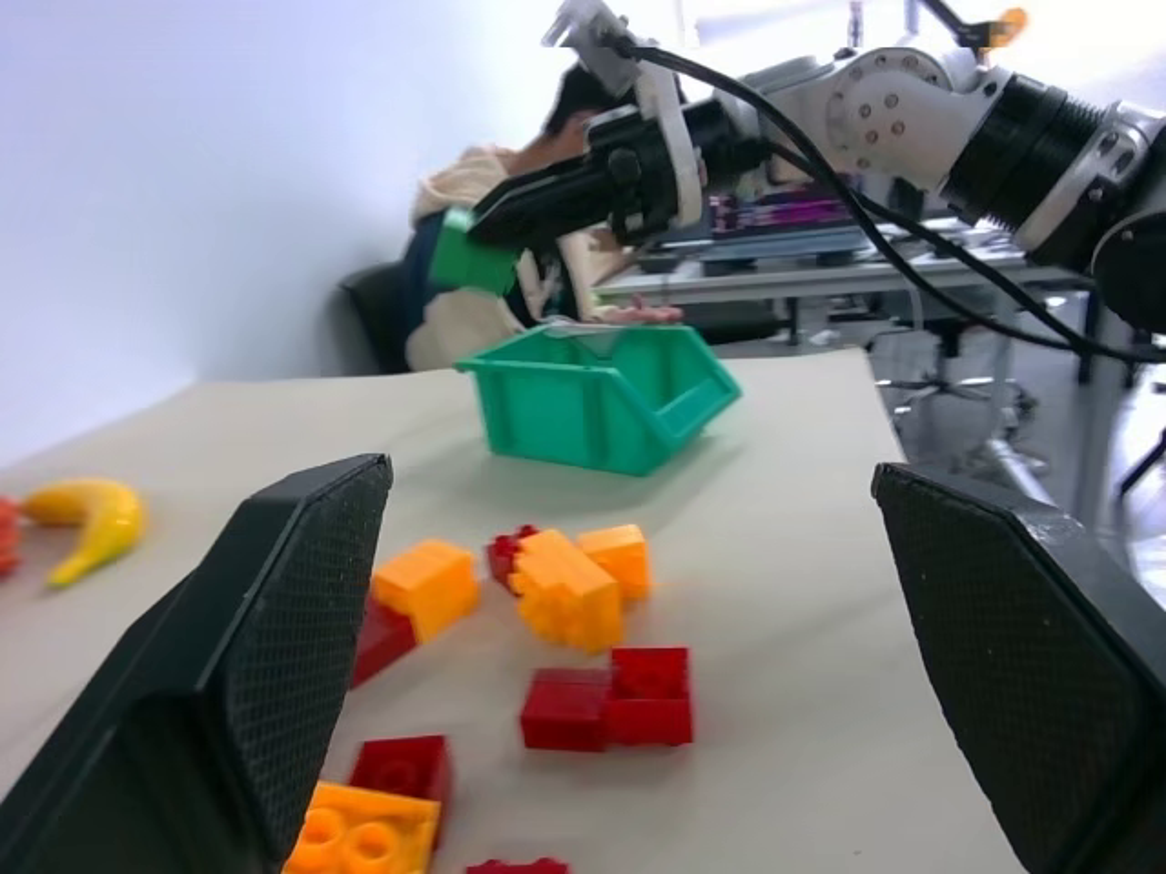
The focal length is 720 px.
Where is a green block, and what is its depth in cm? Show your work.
Pixel: (463, 263)
Edge pixels: (437, 242), (515, 261)
Apparent size = √((515 - 437)² + (261 - 242)²) = 80 px
Real size ≈ 4.0 cm
Depth = focal length × real size / apparent size = 720 × 4.0 / 80 = 36.0 cm
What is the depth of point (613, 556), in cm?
36.1
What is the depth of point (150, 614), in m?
0.062
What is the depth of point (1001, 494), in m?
0.080
